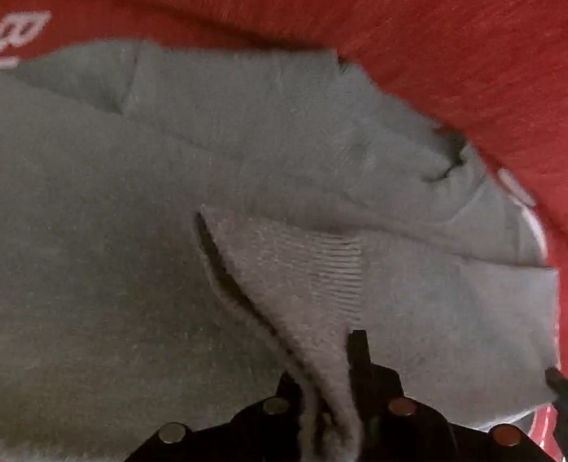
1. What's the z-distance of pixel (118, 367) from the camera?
approx. 125 mm
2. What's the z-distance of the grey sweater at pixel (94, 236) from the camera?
approx. 130 mm
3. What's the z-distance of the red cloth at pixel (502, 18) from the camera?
approx. 124 mm
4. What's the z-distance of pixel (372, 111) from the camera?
approx. 202 mm
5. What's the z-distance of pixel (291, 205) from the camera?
approx. 176 mm
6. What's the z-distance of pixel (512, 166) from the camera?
approx. 259 mm
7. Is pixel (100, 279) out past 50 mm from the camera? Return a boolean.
true
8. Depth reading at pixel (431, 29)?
approx. 149 mm
